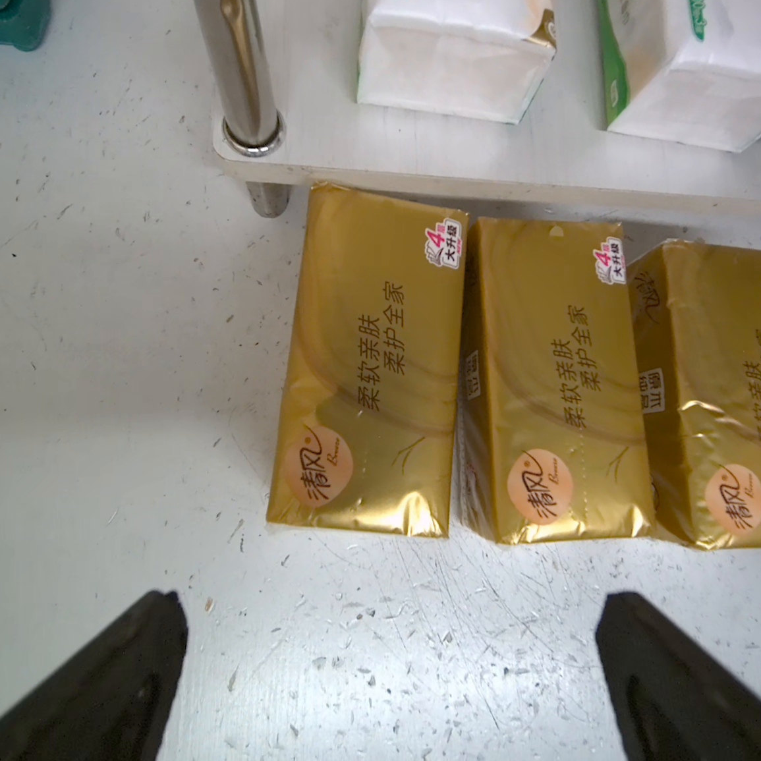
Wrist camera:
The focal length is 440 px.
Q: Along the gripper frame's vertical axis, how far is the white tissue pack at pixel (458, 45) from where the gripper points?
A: Up: 119 millimeters
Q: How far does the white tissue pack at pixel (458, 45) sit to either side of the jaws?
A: Right: 30 millimeters
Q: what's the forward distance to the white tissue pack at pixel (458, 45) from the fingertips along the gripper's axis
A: 177 millimeters
